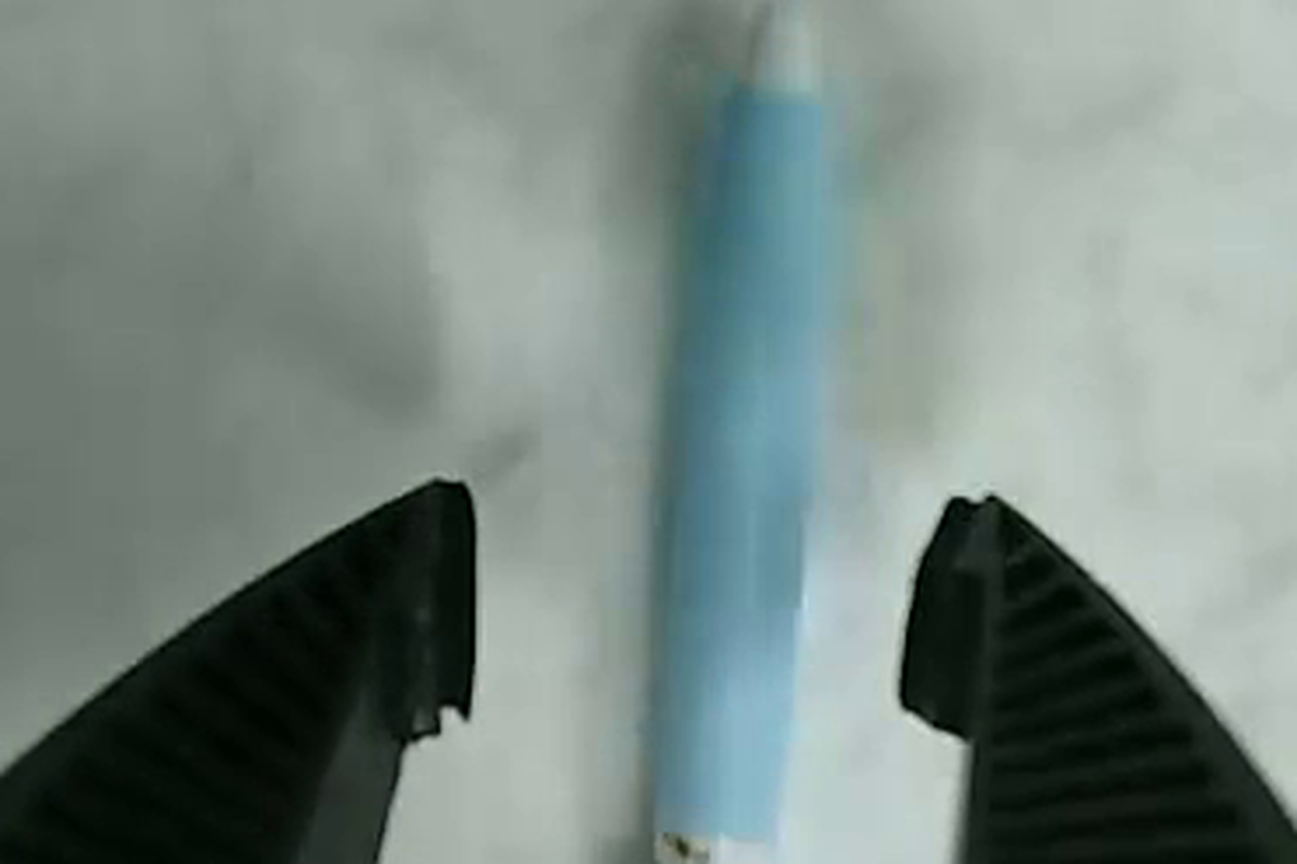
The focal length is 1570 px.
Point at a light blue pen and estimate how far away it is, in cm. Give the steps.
Position in the image: (742, 508)
Edges: (653, 582), (803, 597)
Span in pixels = sqrt((803 - 653)**2 + (597 - 582)**2) = 151 px
Actual span ~ 1.6 cm
Depth = focal length * actual span / span in pixels = 1570 * 1.6 / 151 = 16.6 cm
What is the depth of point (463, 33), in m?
0.15
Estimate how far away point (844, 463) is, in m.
0.16
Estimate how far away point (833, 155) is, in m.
0.15
